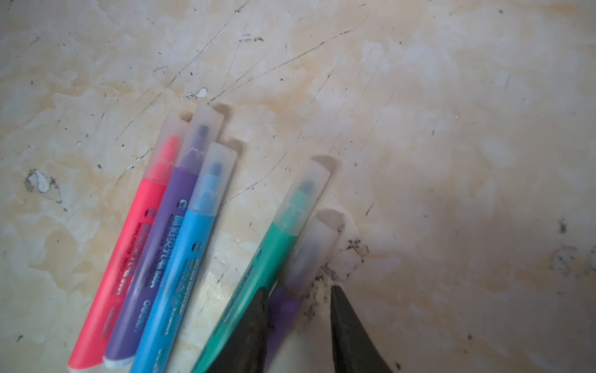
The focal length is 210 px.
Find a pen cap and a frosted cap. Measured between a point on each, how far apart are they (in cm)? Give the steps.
Pen cap: pixel (295, 210), depth: about 10.8 cm
Frosted cap: pixel (220, 158), depth: about 11.6 cm
Gap in the image plane: about 4.9 cm
Depth gap = 11.6 - 10.8 = 0.8 cm
Total distance = sqrt(gap in the image plane^2 + depth gap^2) = sqrt(4.9^2 + 0.8^2) = 5.0 cm
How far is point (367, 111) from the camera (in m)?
0.12
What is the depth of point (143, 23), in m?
0.14
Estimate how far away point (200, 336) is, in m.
0.11
